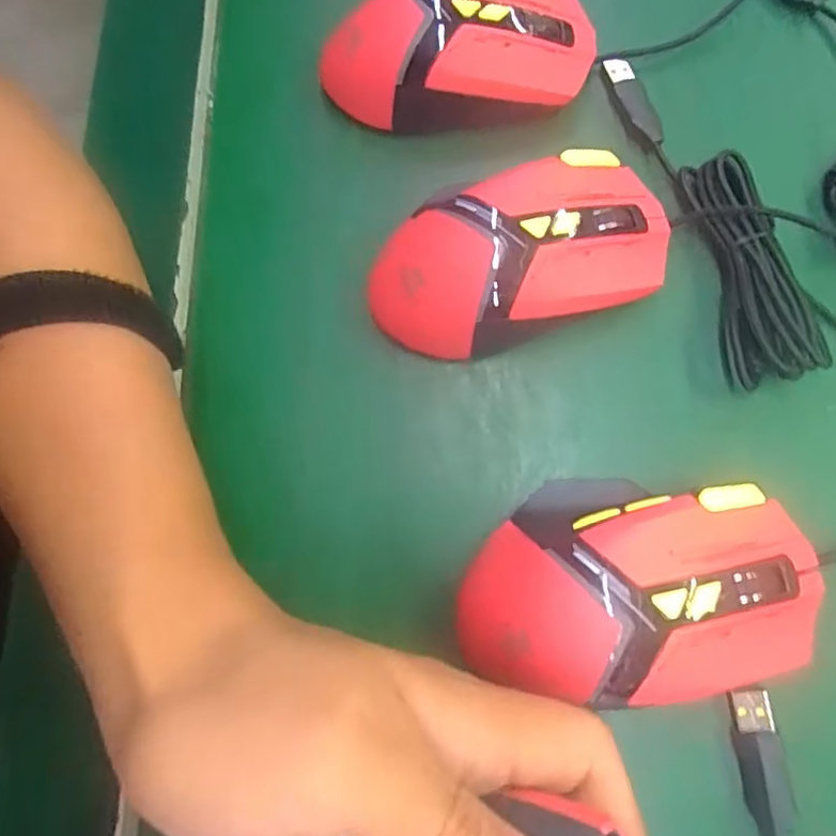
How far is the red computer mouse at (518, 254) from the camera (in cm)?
27.1
